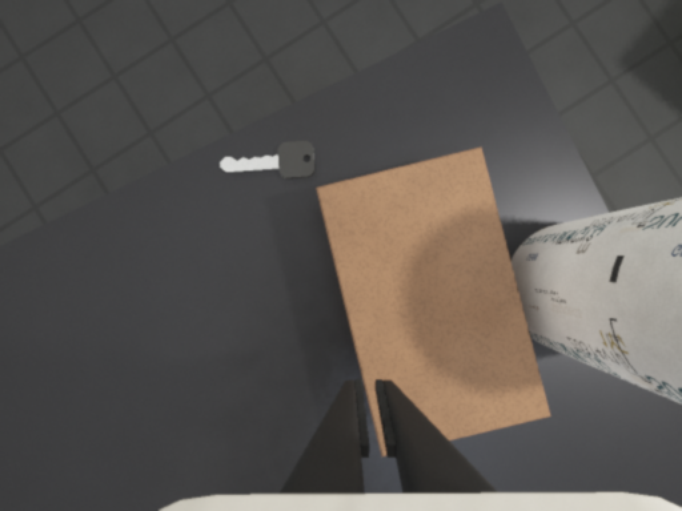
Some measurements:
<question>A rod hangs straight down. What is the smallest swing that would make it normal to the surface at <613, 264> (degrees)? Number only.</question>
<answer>90</answer>
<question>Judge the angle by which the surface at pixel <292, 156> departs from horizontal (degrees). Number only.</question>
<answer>0</answer>
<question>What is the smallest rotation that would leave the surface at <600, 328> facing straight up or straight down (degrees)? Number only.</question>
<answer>90</answer>
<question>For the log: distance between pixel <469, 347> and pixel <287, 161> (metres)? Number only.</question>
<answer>0.127</answer>
